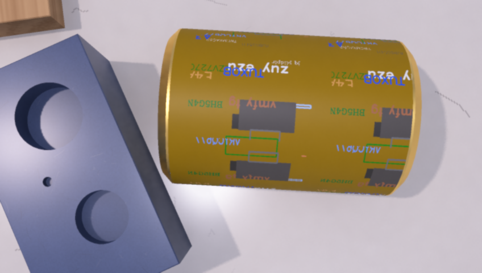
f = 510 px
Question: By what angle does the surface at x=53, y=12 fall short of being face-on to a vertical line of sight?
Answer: approximately 90°

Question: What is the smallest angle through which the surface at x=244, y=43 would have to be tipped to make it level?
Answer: approximately 45°

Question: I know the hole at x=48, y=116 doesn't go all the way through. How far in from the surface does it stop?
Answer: approximately 14 mm

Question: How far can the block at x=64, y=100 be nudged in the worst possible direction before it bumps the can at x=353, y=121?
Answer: approximately 8 mm

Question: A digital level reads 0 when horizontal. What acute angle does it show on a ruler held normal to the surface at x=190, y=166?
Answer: approximately 39°

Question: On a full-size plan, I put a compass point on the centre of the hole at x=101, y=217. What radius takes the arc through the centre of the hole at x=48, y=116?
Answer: approximately 51 mm

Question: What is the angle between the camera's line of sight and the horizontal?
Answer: approximately 86°

